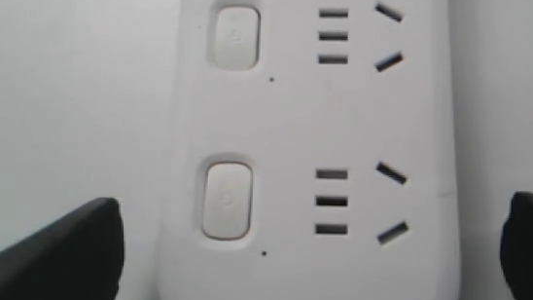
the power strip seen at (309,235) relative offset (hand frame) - 0.1 inches left; 0.6 inches up; 0.6 inches back
